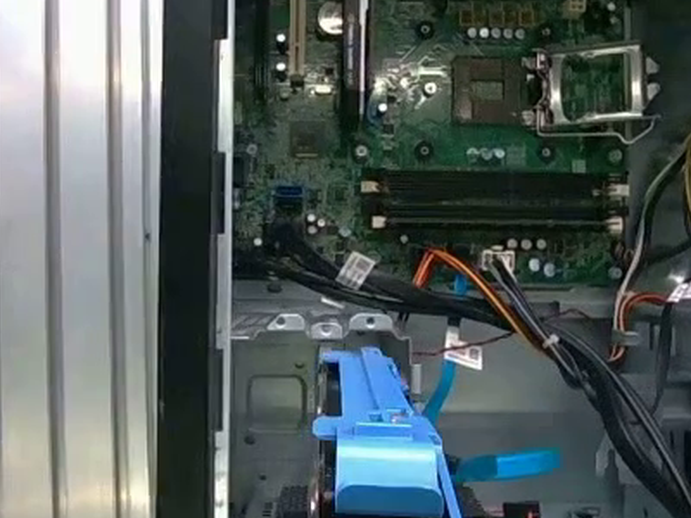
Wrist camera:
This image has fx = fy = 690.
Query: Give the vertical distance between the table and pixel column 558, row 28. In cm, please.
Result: ~1.9 cm
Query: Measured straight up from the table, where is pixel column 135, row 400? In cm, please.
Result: ~0.0 cm
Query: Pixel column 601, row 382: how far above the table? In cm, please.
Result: ~9.0 cm
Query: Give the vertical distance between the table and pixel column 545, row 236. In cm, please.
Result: ~2.3 cm
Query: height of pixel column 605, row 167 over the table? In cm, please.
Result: ~1.9 cm
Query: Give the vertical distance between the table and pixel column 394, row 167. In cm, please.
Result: ~1.9 cm
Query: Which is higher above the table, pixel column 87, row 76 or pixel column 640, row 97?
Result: pixel column 640, row 97
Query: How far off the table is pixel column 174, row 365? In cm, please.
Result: ~17.6 cm
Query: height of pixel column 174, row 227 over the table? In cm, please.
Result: ~17.6 cm
